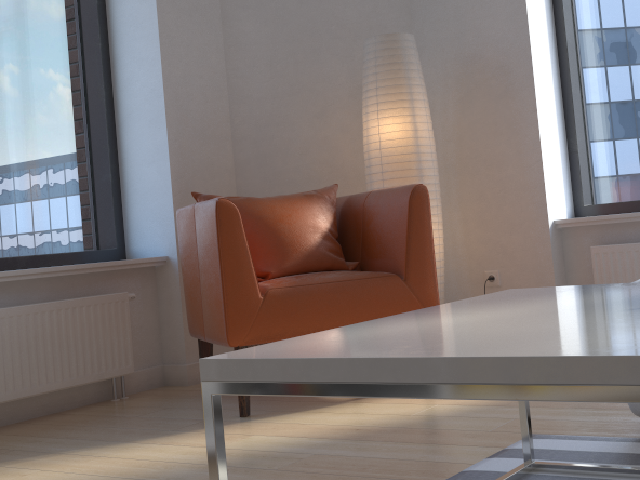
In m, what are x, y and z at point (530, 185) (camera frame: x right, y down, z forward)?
(1.03, -0.27, 4.64)

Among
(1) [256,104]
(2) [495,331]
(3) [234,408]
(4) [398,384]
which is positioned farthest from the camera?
(1) [256,104]

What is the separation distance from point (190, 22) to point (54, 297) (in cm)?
150

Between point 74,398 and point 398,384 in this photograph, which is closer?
point 398,384

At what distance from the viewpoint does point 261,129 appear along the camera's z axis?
4853 millimetres

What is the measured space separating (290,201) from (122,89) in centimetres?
118

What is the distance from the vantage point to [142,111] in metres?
4.55

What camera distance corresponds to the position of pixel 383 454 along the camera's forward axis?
2684 millimetres

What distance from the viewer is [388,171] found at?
4.43 metres

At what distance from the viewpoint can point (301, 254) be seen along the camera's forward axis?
3.83 metres

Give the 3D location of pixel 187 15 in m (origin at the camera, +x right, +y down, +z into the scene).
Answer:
(-0.64, -1.09, 4.63)

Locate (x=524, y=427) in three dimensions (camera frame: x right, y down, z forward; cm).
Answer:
(49, 45, 230)

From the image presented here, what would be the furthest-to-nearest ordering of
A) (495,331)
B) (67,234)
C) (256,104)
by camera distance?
(256,104)
(67,234)
(495,331)

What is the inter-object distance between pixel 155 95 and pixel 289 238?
44.7 inches

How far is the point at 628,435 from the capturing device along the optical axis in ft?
8.59

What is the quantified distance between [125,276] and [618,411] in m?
2.35

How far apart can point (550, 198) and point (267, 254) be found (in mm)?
1582

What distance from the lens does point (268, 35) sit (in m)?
4.86

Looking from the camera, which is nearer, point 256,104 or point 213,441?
point 213,441

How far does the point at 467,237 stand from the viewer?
486cm

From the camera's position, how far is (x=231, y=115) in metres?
4.83

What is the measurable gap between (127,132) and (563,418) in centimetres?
261

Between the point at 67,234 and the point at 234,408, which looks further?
the point at 67,234
